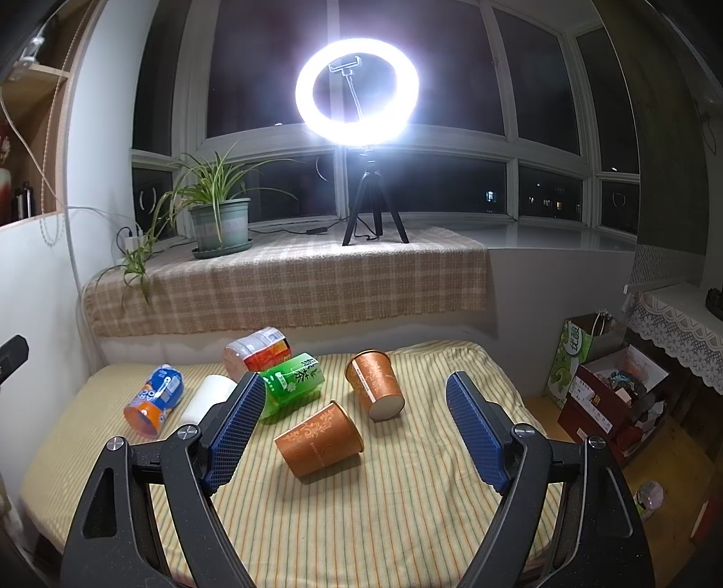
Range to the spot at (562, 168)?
It's about 120cm away.

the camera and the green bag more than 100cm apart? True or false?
false

